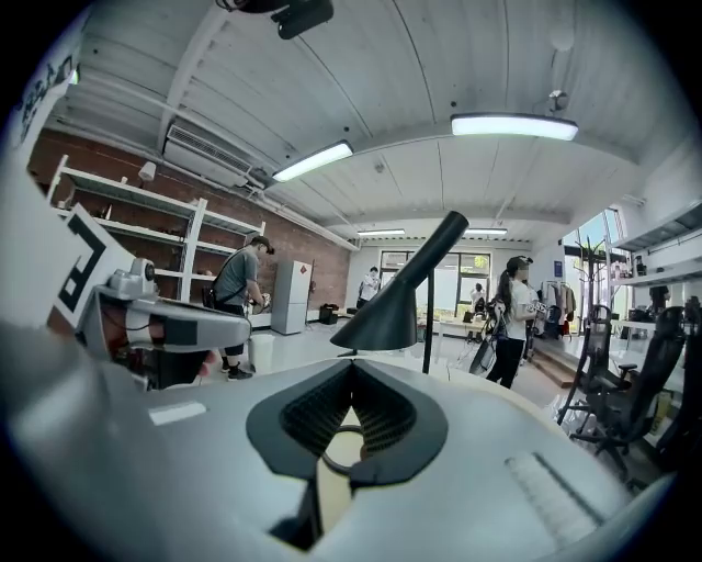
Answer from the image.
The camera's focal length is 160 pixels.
Prompt: How far is point (320, 305) from me, looking through this camera?
Response: It's about 459 cm away.

Prompt: Which of the two, point (488, 265) or point (248, 143), is further from the camera?
Response: Point (488, 265), it's more distant.

Prompt: Who is nearer to the camera, point (298, 165) or point (272, 237)?
Response: Point (298, 165) is in front.

